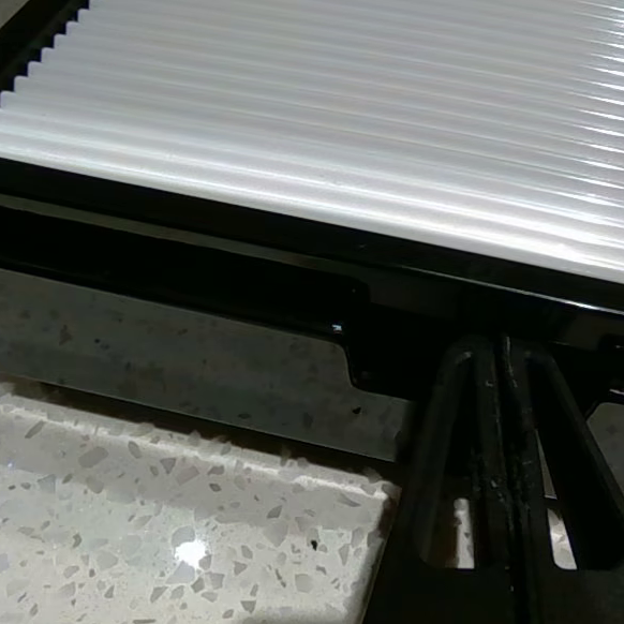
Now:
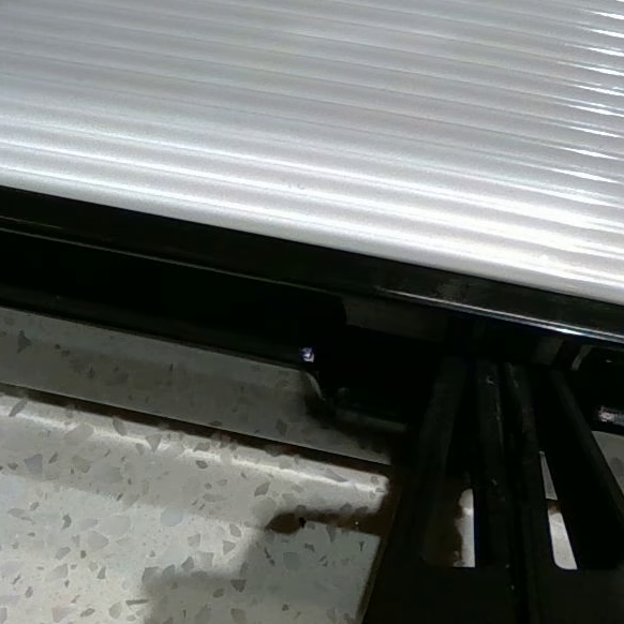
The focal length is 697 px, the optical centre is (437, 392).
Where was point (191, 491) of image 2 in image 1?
[204, 513]
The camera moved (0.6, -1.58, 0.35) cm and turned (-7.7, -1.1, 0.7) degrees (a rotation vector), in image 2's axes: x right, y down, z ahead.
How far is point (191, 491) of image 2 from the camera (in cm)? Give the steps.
In image 1: (204, 513)
Lens distortion: small
With the camera's turn undone = (204, 513) rotated by (7.7, 1.1, -0.7) degrees = (223, 420)
Disparity in y = 420 - 491 = -71 px
Pixels from centre = 420 - 392 = 28 px
Depth = (focal length * move down - pixels from centre * move ahead) / disparity = (697 * (-1.58) - 28 * 0.35) / (-71) = (-1101.26 - 9.8) / (-71) = -1111.06 / (-71) = 15.6 cm
